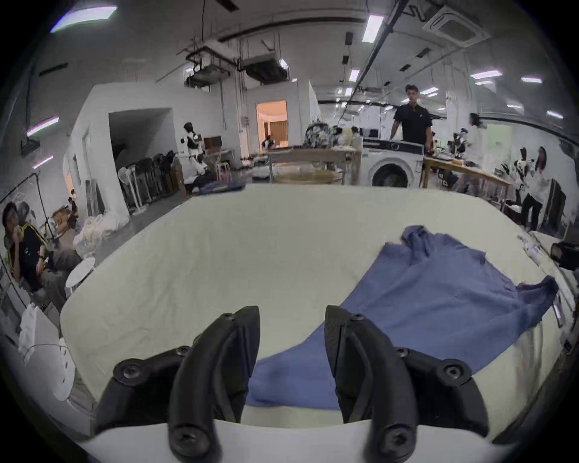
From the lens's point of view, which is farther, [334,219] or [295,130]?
[295,130]

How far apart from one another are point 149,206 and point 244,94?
500.9 centimetres

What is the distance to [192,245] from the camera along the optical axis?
448 mm

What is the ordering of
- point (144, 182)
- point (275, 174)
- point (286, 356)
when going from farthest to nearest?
point (144, 182)
point (275, 174)
point (286, 356)

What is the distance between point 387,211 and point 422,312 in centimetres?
44.8

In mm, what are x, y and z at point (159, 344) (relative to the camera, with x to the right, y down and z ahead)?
(-221, 192, 195)

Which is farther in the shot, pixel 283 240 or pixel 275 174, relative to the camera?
pixel 275 174

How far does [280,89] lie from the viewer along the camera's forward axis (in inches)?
186.10

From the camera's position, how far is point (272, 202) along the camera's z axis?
72.2 centimetres

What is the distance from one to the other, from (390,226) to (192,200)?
35.62 inches

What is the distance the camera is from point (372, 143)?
1183 millimetres

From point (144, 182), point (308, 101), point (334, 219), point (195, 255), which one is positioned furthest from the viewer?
point (308, 101)

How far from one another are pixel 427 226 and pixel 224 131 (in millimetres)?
6429

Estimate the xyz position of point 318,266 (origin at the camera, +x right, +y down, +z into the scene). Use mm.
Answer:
(64, 76, 368)

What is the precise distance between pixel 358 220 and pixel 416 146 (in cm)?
122.3

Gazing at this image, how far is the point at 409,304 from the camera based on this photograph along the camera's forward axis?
0.255m

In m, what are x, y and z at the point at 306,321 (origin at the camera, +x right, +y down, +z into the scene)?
(0.028, 0.146, 0.256)

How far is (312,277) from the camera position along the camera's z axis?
1.121 ft

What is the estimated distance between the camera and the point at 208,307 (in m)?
0.275

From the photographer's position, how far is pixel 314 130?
1437 millimetres

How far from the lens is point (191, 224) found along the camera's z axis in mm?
572

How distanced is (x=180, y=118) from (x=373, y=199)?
534.2 centimetres
